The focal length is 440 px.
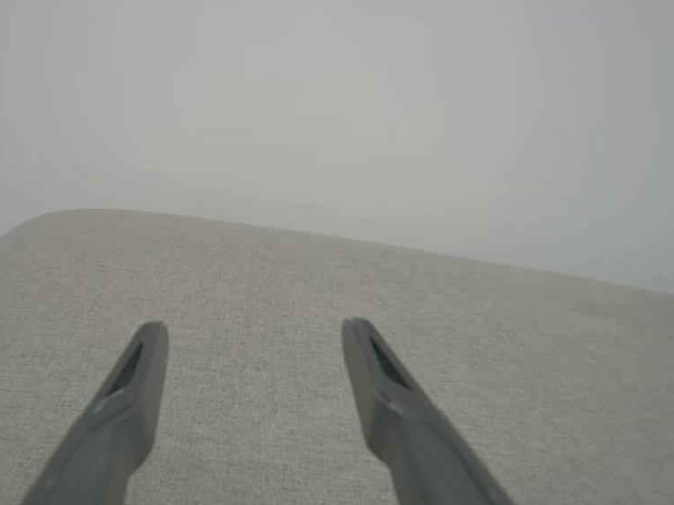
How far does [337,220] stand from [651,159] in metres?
0.450

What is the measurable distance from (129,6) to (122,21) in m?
0.020

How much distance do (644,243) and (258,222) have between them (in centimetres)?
60.4

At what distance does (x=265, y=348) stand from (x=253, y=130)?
38.5cm

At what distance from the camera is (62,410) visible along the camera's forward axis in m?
0.219

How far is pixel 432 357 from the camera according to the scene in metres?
0.322

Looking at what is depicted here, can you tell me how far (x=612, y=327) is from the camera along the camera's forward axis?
1.372ft

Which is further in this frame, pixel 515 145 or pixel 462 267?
pixel 515 145

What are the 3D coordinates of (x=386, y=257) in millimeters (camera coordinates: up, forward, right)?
(-5, 460, 48)

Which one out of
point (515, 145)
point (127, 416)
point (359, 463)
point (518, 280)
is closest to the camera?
point (127, 416)

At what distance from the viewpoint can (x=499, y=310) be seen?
0.402m

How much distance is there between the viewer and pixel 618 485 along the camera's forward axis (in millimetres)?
261

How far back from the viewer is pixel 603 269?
77.2cm

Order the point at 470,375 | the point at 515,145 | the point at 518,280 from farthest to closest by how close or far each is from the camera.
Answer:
the point at 515,145, the point at 518,280, the point at 470,375

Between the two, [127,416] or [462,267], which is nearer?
[127,416]

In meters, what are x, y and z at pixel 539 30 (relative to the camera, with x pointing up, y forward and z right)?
(0.270, 0.574, 0.242)

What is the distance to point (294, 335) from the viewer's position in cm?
31.2

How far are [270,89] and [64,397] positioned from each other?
45.9 cm

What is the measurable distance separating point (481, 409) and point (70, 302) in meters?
0.301

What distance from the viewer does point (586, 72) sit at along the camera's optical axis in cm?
61.1

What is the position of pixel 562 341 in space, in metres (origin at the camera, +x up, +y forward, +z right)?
(-0.071, 0.376, 0.177)

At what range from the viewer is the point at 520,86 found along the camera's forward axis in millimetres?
609

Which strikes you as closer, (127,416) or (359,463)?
(127,416)
